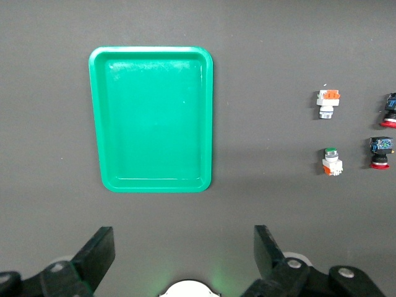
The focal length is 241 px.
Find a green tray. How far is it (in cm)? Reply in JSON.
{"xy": [151, 118], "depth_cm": 56.3}
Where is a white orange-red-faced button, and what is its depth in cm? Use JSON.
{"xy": [327, 102], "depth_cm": 53.1}
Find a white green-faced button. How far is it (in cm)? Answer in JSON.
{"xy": [331, 161], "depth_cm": 56.5}
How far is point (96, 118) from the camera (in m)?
0.53
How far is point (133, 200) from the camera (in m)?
0.62
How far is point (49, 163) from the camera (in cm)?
59.2
